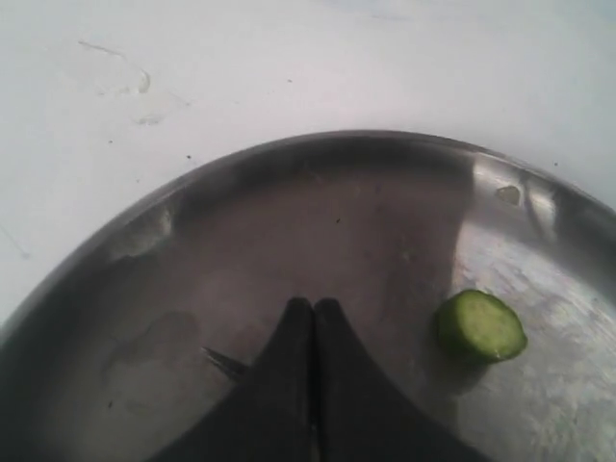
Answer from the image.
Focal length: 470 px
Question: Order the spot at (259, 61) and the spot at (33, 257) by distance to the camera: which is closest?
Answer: The nearer one is the spot at (33, 257).

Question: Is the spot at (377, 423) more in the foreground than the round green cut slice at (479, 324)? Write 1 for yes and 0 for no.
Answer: 1

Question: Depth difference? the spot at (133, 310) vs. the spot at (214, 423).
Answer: The spot at (133, 310) is farther by 0.058m.

